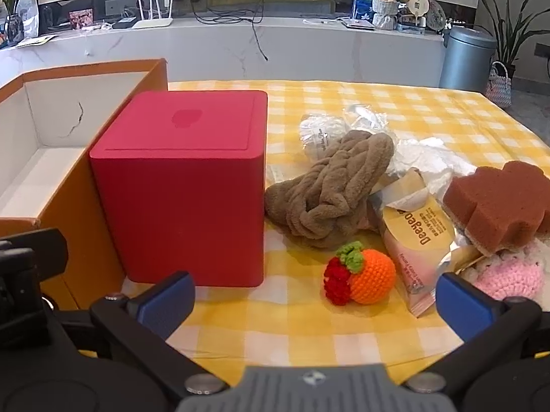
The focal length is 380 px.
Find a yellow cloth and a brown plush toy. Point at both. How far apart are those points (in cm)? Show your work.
Yellow cloth: pixel (281, 322), depth ≈ 25.1 cm
Brown plush toy: pixel (321, 206), depth ≈ 28.9 cm
Gap across the image ≈ 8.4 cm
Depth gap = 28.9 − 25.1 = 3.8 cm
Total distance = √(gap across the image² + depth gap²) = √(8.4² + 3.8²) = 9.2 cm
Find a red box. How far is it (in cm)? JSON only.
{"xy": [178, 163], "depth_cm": 21.1}
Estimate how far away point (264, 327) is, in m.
0.25
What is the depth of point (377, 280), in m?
0.26
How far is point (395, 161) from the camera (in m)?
0.40
